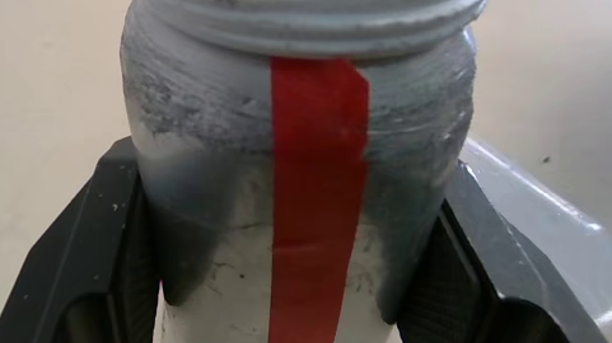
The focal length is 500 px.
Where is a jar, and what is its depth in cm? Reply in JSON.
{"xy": [300, 74], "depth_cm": 5.3}
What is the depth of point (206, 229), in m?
0.062
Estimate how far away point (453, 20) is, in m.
0.056
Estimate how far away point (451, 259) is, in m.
0.064
